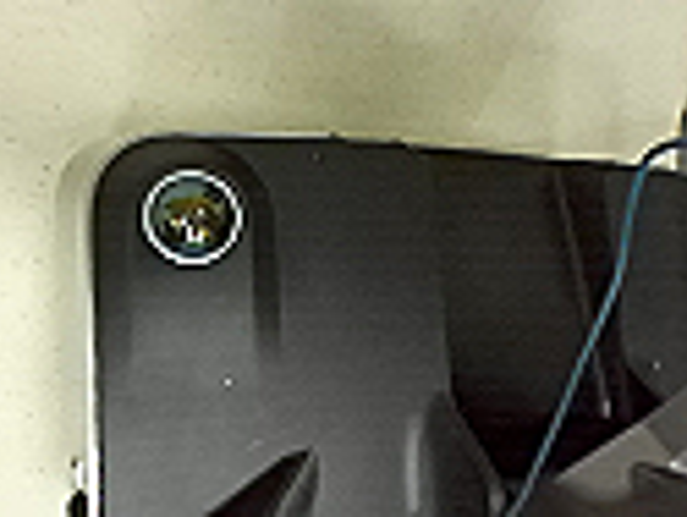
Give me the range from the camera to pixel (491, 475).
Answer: 0.308 m
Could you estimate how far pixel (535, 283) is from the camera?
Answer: 0.445 m
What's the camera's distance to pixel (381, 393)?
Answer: 0.333 m
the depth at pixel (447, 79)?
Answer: 0.724 m
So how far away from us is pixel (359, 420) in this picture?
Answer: 0.326 m
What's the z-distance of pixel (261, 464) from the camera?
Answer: 0.308 m
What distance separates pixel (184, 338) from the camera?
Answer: 0.299 m
